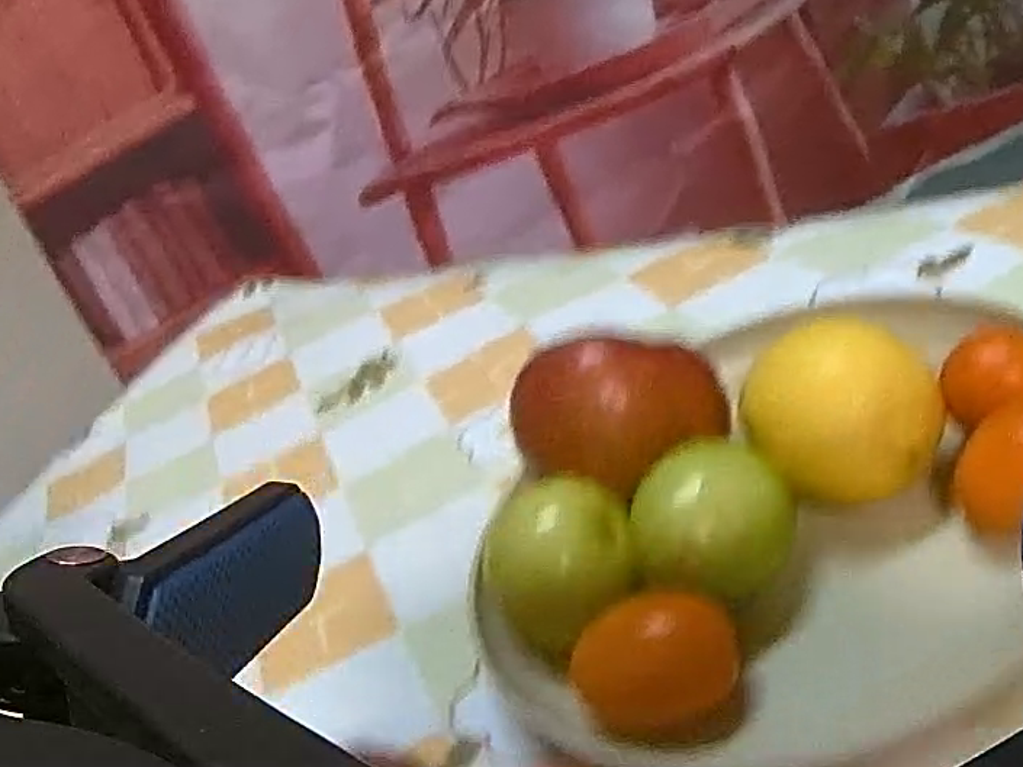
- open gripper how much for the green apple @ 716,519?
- Approx. 4.5 cm.
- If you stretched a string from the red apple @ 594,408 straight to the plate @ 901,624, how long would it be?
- Approx. 11.2 cm.
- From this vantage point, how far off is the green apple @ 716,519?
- Approx. 28.0 cm.
